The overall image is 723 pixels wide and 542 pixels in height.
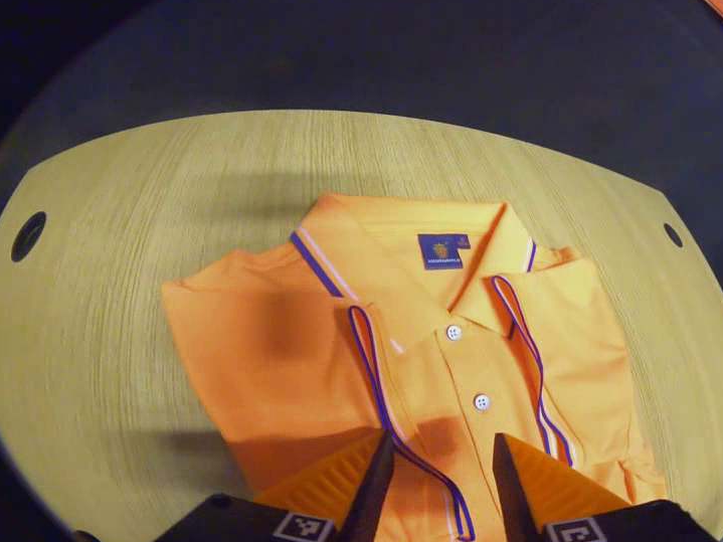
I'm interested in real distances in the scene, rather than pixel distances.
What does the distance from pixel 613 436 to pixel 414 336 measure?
167mm

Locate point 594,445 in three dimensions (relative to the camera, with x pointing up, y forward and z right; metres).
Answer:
(-0.129, 0.137, 0.145)

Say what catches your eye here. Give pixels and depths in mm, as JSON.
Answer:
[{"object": "orange collared polo shirt", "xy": [446, 361], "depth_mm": 165}]

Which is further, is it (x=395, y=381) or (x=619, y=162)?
(x=619, y=162)

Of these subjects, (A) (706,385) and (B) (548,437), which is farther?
(A) (706,385)

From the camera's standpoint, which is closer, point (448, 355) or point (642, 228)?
point (448, 355)

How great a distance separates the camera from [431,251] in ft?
0.693

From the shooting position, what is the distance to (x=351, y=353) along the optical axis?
0.514ft

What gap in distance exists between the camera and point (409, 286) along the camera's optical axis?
0.612 ft

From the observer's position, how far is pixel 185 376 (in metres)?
0.147

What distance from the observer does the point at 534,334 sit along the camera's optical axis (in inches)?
6.86

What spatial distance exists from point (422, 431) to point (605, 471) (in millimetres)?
144

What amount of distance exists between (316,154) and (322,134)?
35 millimetres

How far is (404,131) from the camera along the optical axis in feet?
0.966

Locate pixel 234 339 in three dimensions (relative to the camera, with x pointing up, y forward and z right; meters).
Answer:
(-0.036, 0.152, -0.066)

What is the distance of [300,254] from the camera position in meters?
0.190

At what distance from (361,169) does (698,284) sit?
1.658ft

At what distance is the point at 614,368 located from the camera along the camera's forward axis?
17.0 cm
